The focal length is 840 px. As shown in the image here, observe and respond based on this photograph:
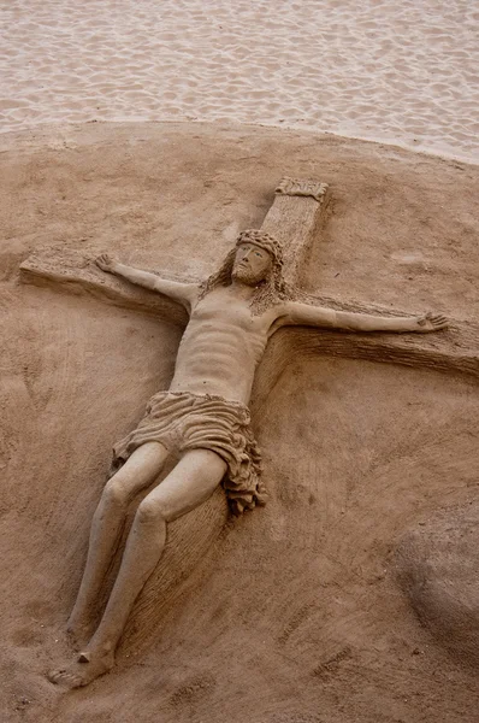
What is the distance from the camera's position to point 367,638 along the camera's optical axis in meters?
4.50

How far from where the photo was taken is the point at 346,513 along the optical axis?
16.6 ft

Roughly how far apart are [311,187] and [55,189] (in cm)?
229

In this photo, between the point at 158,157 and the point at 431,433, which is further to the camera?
the point at 158,157

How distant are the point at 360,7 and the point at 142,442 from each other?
9.78 meters

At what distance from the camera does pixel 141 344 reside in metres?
6.05

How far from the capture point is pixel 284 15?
1238 cm

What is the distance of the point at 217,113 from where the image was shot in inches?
406

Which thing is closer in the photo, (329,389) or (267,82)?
(329,389)

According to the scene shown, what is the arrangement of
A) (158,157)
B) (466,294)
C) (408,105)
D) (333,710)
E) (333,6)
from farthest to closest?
(333,6) → (408,105) → (158,157) → (466,294) → (333,710)

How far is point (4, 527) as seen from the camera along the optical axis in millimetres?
5004

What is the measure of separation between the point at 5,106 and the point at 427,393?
716cm

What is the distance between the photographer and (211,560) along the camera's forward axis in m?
4.79

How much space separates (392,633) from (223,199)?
13.7 ft

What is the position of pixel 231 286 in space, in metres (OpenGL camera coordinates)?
(-0.05, 0.52, -5.76)

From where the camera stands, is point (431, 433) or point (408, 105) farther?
point (408, 105)

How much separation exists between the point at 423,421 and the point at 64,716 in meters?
2.82

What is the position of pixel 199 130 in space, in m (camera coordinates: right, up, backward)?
(-0.42, 2.37, -8.61)

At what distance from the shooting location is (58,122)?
10.0 metres

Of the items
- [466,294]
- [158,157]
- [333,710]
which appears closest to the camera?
[333,710]

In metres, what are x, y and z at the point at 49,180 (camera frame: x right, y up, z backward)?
(-1.73, 1.65, -7.63)

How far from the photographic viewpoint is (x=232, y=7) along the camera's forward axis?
41.1ft

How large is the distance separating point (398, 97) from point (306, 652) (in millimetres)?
8171
